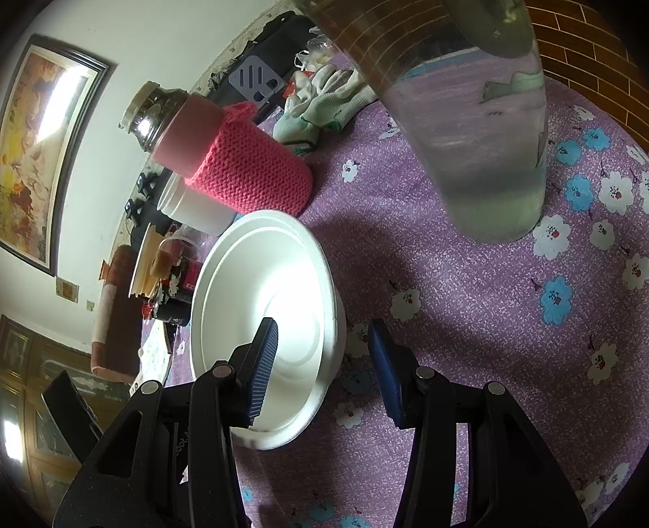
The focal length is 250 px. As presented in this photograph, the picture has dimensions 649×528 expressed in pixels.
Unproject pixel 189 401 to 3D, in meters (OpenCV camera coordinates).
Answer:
(-0.046, 0.047, 0.068)

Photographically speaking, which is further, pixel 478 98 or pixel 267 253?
pixel 267 253

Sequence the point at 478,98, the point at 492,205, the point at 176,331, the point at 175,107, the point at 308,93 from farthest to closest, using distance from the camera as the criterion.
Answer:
the point at 176,331 → the point at 308,93 → the point at 175,107 → the point at 492,205 → the point at 478,98

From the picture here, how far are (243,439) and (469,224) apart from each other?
174 mm

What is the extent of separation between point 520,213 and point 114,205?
193.9cm

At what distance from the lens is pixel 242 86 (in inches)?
11.08

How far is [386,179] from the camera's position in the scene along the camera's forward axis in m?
0.179

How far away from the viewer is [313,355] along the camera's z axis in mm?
169

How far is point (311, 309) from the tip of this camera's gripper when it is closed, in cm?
5.2

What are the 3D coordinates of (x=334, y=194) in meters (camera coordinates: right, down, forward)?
(0.011, -0.062, 0.213)

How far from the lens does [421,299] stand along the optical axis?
0.443ft

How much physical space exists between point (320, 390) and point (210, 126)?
18.8 cm

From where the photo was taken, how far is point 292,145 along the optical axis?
0.256m

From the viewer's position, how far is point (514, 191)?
78 mm

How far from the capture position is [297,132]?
0.252 metres

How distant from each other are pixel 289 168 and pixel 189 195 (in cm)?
15.1

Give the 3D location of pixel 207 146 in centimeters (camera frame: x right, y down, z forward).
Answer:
(-8.7, -9.0, 16.0)

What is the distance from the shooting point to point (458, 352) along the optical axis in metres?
0.111

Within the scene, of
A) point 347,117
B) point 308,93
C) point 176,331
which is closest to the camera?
point 347,117

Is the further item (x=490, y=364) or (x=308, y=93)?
(x=308, y=93)

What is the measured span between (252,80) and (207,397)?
14.86 inches

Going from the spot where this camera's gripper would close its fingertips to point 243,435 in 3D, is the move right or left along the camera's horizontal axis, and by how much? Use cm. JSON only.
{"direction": "left", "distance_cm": 4.8}

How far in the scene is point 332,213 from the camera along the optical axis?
20.7cm

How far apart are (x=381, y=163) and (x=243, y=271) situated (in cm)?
14.1

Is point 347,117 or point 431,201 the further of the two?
point 347,117

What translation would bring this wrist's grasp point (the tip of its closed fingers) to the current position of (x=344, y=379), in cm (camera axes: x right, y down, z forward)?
(1.4, 3.7, 2.0)

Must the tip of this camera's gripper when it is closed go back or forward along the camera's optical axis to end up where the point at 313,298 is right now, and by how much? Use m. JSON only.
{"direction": "forward", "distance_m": 0.051}
